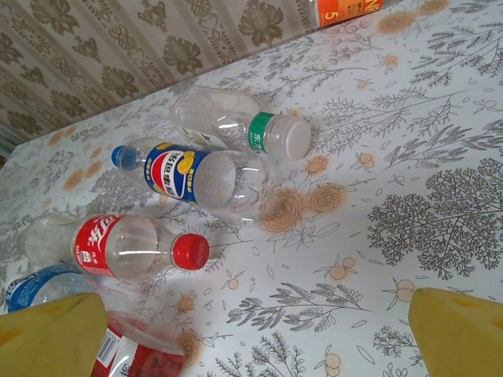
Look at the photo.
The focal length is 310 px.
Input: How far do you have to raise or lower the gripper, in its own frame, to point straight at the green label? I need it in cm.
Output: Approximately 0.3 centimetres up.
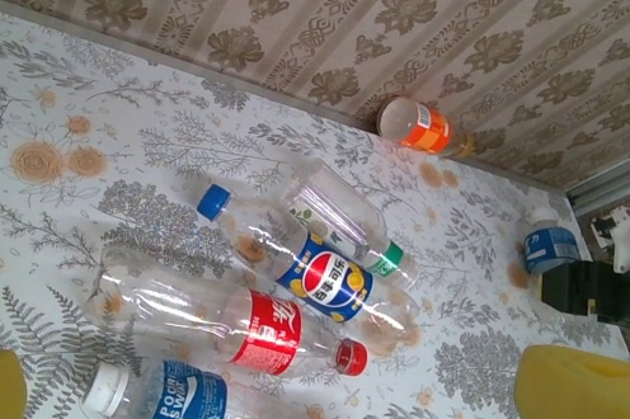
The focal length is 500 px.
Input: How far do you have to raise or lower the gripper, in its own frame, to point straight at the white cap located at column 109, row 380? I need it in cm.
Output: Approximately 18.2 centimetres down.
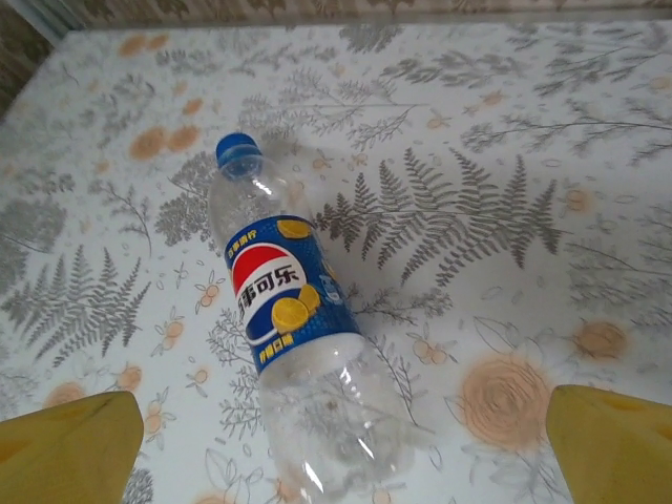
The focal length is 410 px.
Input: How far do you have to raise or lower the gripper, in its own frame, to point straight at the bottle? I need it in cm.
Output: Approximately 10.4 centimetres down.
